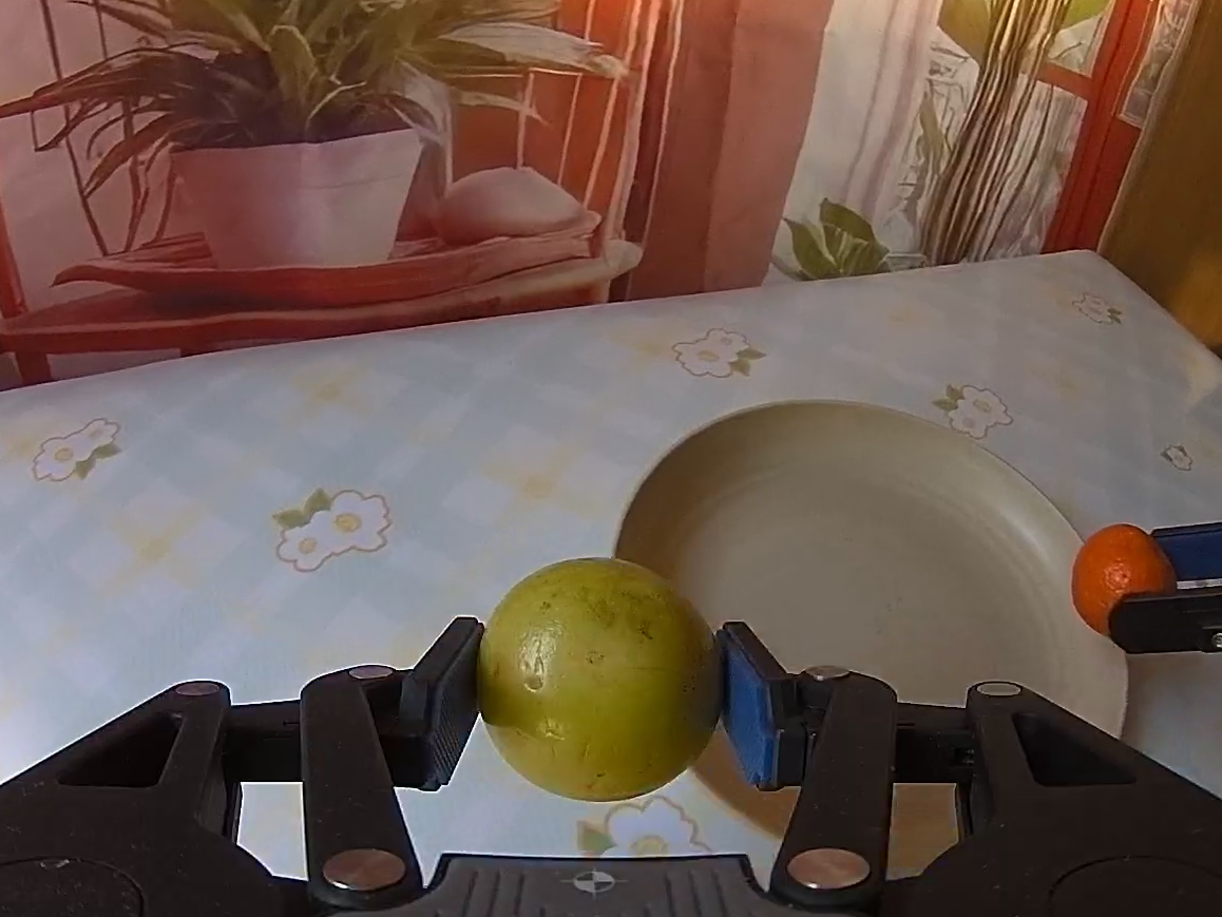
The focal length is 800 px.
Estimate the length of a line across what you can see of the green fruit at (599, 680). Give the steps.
True size ≈ 4.3 cm
Endpoints: (599, 558), (599, 800)
Size in pixels = 800 - 558 = 242 px
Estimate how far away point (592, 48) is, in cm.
39.9
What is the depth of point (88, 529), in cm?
27.1
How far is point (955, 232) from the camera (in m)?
0.594
